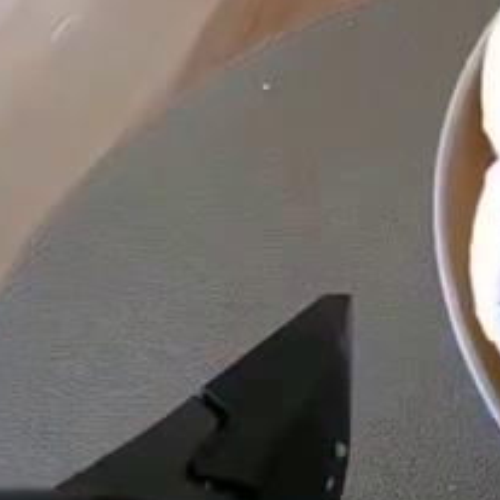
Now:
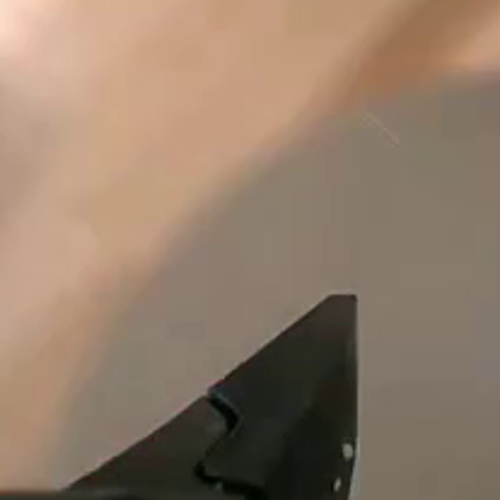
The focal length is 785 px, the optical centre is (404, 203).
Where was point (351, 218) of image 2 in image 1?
[231, 212]
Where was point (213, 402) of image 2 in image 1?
on the gripper
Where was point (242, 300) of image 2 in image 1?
[96, 339]
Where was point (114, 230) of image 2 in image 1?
out of view
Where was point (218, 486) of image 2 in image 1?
on the gripper
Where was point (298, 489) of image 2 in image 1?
on the gripper
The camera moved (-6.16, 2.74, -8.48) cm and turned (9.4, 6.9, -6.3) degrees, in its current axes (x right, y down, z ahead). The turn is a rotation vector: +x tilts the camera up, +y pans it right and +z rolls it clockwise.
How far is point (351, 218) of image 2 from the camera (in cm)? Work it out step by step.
Same point in image 1: (231, 212)
Lens distortion: small
Corrected for the turn = (231, 212) rotated by (-9.4, -6.9, 6.3) degrees = (118, 319)
Shift in x = 118 - 351 = -233 px
Pixels from centre = 118 - 404 = -286 px
Depth = (focal length * move right - pixels from centre * move ahead) / shift = (785 * (-6.16) - (-286) * (-8.48)) / (-233) = (-4835.6 - 2425.28) / (-233) = -7260.88 / (-233) = 31.2 cm
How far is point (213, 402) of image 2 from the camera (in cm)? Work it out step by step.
Same point in image 1: it moves with the camera, so can't triangulate
Depth by eye ~ 7.2 cm
